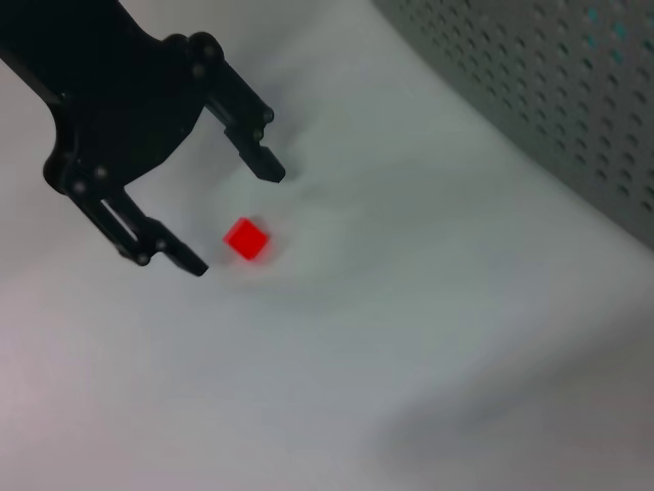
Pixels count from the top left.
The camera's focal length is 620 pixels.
Can you tell me whether pixel [394, 27] or pixel [88, 165] is closer to the camera? Format: JSON
Answer:
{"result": "pixel [88, 165]"}
Please report the distance between the lens and pixel [307, 268]. [m] Format: JSON
Answer:
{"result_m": 0.31}
what depth is the red block seen at [246, 238] at
[m] Format: JSON
Answer:
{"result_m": 0.31}
Is pixel [111, 377] out past 0.2 meters from the camera? Format: JSON
Answer:
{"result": true}
Can you tell how far pixel [189, 420] is from the camera (m)? Format: JSON
Answer:
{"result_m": 0.29}
I'd like to know the distance between pixel [111, 377] and the red block seen at [246, 238]. [m] Format: JSON
Answer:
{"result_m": 0.10}
